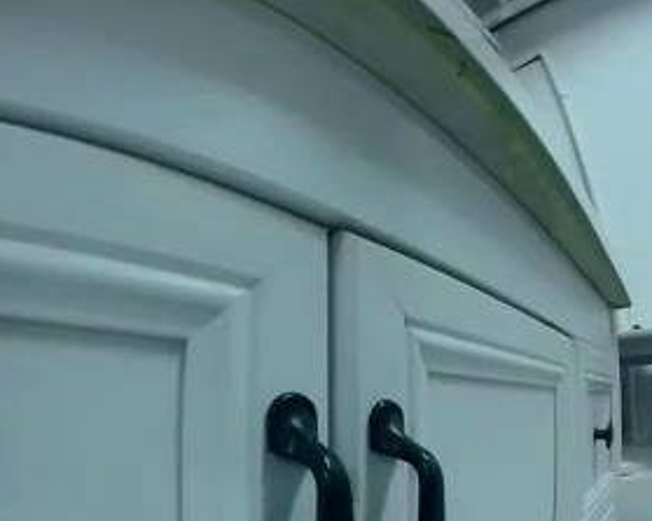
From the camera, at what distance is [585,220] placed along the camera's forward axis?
0.944ft

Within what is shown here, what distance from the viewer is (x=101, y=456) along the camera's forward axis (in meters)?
0.073

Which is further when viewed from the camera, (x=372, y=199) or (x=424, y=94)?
(x=424, y=94)

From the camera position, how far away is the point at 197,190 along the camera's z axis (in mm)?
111

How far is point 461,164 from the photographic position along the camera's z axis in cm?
20.3

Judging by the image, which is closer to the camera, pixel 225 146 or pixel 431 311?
pixel 225 146

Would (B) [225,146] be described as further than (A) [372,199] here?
No

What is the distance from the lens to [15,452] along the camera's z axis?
60 mm

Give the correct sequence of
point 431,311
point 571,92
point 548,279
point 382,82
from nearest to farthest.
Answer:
point 431,311 → point 382,82 → point 548,279 → point 571,92

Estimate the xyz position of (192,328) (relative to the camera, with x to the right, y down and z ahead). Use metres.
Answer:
(-0.040, 0.019, 0.099)

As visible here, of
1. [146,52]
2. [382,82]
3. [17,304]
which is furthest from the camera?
[382,82]

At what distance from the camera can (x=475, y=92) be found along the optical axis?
6.98 inches

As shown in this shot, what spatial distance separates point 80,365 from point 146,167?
62 millimetres

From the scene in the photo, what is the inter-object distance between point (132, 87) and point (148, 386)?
9.3 cm

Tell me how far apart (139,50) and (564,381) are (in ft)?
1.110

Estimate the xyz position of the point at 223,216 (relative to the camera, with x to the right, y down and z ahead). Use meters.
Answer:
(-0.033, -0.015, 0.114)

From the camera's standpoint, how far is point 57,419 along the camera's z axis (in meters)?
0.070

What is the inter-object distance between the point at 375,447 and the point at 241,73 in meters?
0.139

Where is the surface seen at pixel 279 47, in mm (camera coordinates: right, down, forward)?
(-16, -79, 126)

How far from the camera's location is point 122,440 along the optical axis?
0.258 ft

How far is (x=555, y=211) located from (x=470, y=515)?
245mm

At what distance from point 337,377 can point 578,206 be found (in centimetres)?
27.3

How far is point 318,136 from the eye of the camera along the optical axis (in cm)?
14.2
